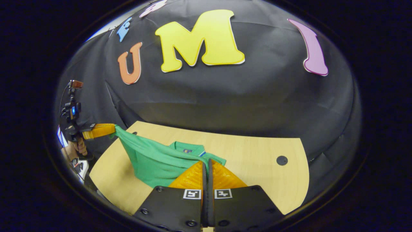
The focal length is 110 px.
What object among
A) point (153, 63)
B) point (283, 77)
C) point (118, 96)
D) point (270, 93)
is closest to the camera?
point (283, 77)

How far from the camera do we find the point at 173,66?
0.377 metres

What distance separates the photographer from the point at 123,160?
0.381 m

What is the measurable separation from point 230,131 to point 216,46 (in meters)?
0.440

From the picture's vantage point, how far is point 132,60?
0.404m

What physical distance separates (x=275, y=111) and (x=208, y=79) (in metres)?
0.304

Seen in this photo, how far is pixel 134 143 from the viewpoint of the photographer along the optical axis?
18.6 cm

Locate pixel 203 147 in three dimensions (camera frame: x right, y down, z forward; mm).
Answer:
(-12, 144, 435)

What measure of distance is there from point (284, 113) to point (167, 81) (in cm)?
54.3

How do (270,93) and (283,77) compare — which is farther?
(270,93)

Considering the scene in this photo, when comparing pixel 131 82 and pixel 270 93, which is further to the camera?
pixel 131 82

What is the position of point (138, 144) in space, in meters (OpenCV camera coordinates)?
(-0.148, 0.065, 0.187)

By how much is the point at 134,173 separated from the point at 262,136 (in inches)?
25.78

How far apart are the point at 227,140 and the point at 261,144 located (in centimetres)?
15.9

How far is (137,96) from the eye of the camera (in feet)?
1.793

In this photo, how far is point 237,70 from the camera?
31.4 cm

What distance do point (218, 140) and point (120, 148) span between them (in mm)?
618

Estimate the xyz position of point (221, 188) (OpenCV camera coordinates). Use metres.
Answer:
(0.014, 0.073, 0.074)

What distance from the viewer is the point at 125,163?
36.9cm

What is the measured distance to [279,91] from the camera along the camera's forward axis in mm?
298

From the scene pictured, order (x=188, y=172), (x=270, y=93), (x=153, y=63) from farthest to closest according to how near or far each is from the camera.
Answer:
1. (x=153, y=63)
2. (x=270, y=93)
3. (x=188, y=172)

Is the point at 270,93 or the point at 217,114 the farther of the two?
the point at 217,114

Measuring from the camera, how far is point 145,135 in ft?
1.852
